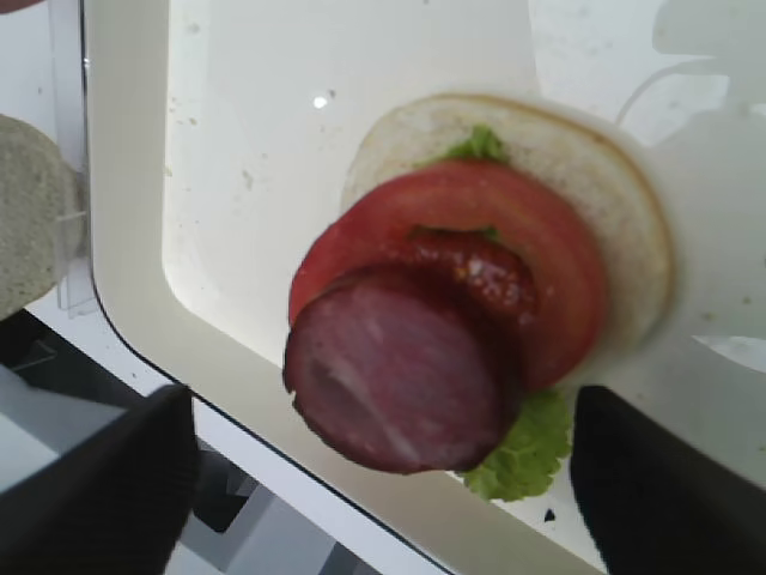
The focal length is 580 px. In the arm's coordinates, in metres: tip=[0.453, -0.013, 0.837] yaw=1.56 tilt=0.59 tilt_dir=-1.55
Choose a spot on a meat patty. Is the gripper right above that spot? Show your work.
Meat patty: pixel (395, 381)
Spot straight below the gripper: (425, 392)
Gap right in the image: about -0.008 m
Gap up in the image: about 0.001 m
Image right, in the arm's axes = (cos(yaw), sin(yaw)) = (cos(1.56), sin(1.56)) = (0.011, 1.000)
Image up, in the arm's axes = (-sin(yaw), cos(yaw)) = (-1.000, 0.011)
Move = gap right * image right + gap up * image up = -0.008 * (0.011, 1.000) + 0.001 * (-1.000, 0.011) = (-0.001, -0.008) m
Goal = tip + move = (0.453, -0.013) + (-0.001, -0.008) = (0.452, -0.021) m
Distance to move = sqrt((-0.001)^2 + (-0.008)^2) = 0.008 m
Lined up (within 0.02 m)? 0.008 < 0.02, so yes
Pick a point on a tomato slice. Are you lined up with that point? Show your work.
Tomato slice: pixel (546, 258)
Spot straight below the gripper: (425, 392)
Gap right in the image: about 0.020 m
Gap up in the image: about 0.032 m
Image right, in the arm's axes = (cos(yaw), sin(yaw)) = (cos(1.56), sin(1.56)) = (0.011, 1.000)
Image up, in the arm's axes = (-sin(yaw), cos(yaw)) = (-1.000, 0.011)
Move = gap right * image right + gap up * image up = 0.020 * (0.011, 1.000) + 0.032 * (-1.000, 0.011) = (-0.032, 0.020) m
Goal = tip + move = (0.453, -0.013) + (-0.032, 0.020) = (0.421, 0.007) m
Distance to move = sqrt((-0.032)^2 + 0.020^2) = 0.038 m
Lined up (within 0.02 m)? 0.038 >= 0.02, so no
